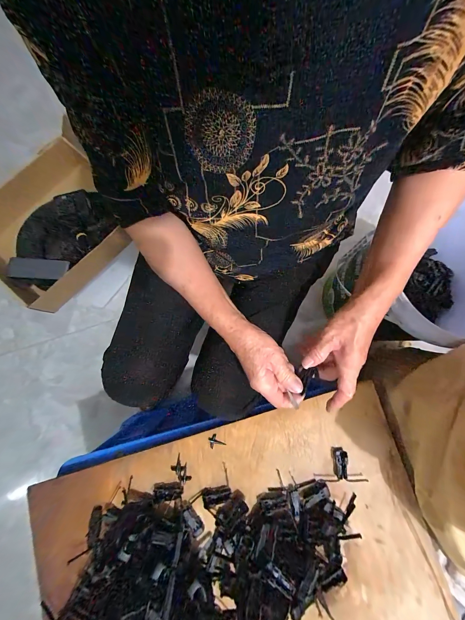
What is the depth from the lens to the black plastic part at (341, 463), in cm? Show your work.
Edge pixels: (340, 447), (340, 480)
Real size across the line of sight ~ 5.9 cm
Size in the image = 480 - 447 = 33 px
Focal length ~ 230 px
Distance = focal length * real size / size in the image = 230 * 5.9 / 33 = 41.1 cm
